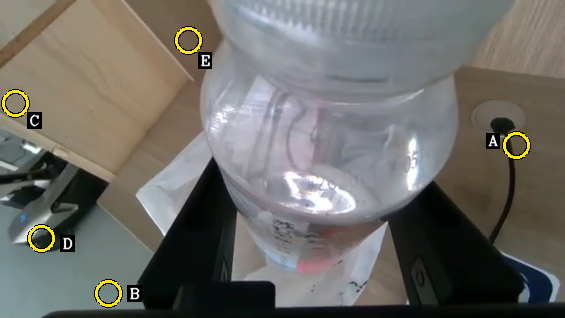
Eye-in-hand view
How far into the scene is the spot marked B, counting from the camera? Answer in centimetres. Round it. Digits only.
135
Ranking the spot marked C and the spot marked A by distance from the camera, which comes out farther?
spot marked C
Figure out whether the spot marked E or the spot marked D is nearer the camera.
spot marked E
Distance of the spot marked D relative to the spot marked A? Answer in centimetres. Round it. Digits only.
199
